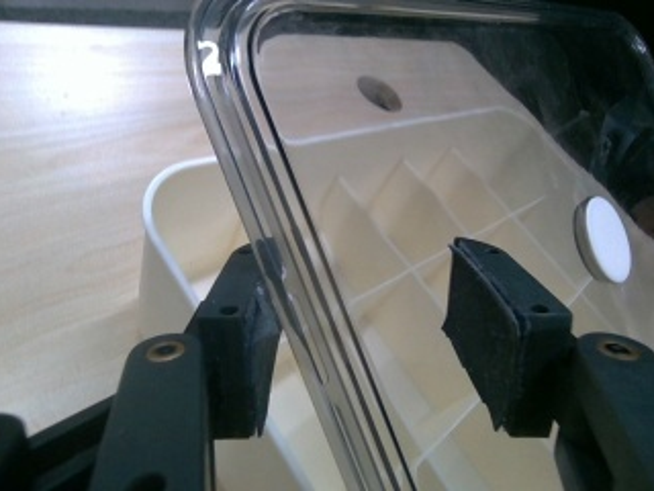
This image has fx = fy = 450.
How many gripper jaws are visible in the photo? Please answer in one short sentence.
There are two gripper jaws visible.

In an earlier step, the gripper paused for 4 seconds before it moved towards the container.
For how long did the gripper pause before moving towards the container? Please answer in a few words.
4 seconds

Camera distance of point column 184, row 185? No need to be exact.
16 centimeters

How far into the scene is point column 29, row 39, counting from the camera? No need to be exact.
26 centimeters

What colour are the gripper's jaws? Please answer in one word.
Black

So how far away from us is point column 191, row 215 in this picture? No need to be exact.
18 centimeters

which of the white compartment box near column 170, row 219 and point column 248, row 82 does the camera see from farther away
the white compartment box near column 170, row 219

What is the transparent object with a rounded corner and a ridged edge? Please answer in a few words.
A clear plastic lid

